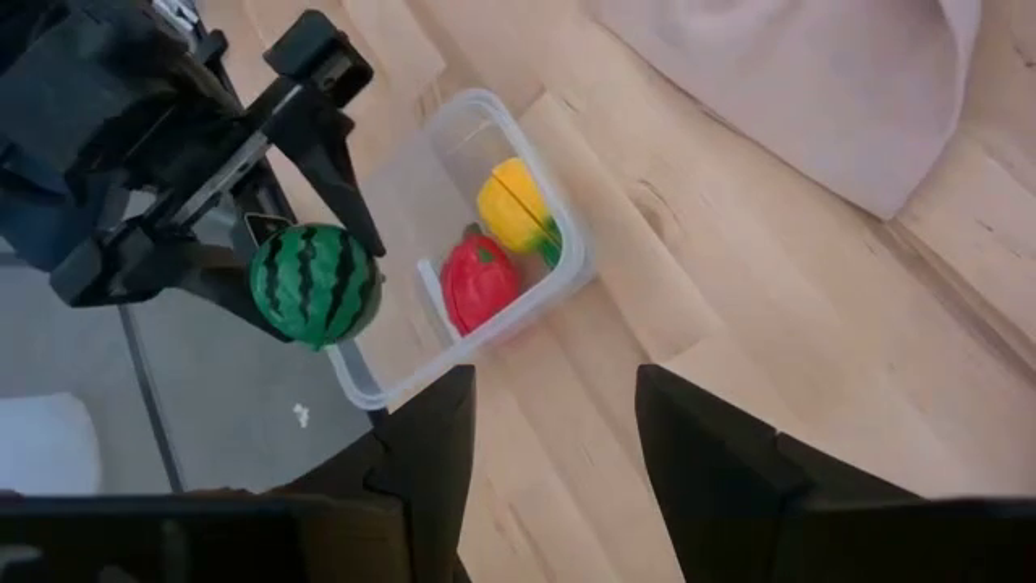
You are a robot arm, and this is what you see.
**Question:** Teleop here, how wide is the striped green watermelon so I can set the jaws?
[a] 2 cm [b] 11 cm [c] 3 cm [d] 6 cm
**Answer:** d

